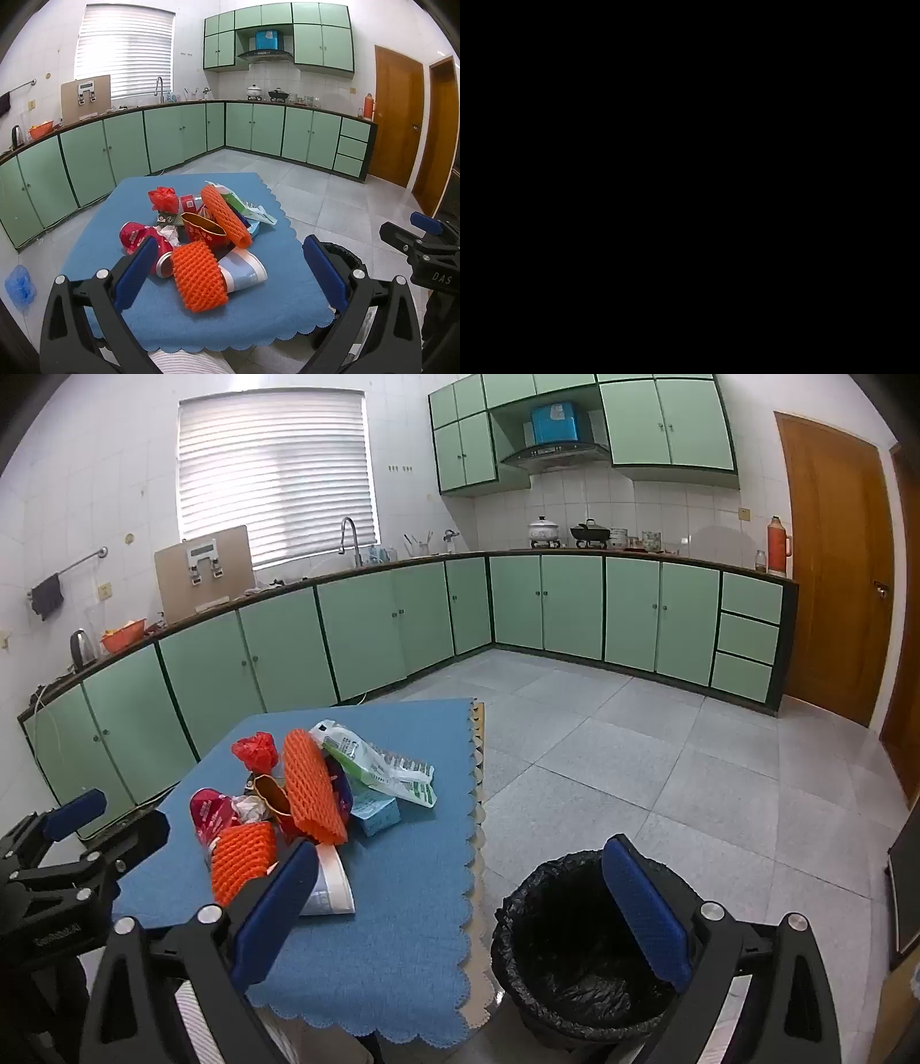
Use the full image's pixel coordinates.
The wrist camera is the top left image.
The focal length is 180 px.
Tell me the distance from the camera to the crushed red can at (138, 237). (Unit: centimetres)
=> 32.4 centimeters
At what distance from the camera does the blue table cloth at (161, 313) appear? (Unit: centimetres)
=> 21.5 centimeters
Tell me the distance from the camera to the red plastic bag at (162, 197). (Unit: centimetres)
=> 36.0 centimeters
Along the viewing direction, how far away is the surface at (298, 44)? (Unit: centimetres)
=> 158.1 centimeters
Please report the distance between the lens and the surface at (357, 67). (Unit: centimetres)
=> 157.4 centimeters
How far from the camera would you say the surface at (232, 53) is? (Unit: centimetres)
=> 210.4 centimeters
